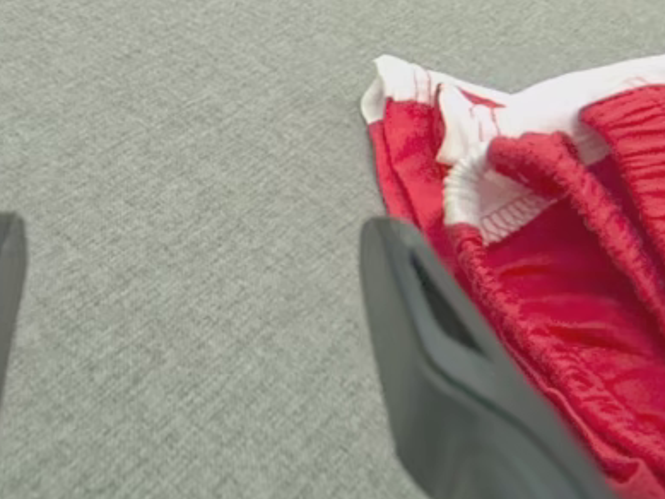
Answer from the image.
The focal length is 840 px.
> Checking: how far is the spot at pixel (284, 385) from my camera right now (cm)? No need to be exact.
17 centimetres
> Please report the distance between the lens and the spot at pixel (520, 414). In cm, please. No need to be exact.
8 centimetres
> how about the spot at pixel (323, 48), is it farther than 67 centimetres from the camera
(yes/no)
No
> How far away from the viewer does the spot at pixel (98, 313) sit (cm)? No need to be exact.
17 centimetres
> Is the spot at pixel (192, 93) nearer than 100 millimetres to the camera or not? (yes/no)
No
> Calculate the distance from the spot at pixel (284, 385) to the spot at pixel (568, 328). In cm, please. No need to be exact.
7 centimetres
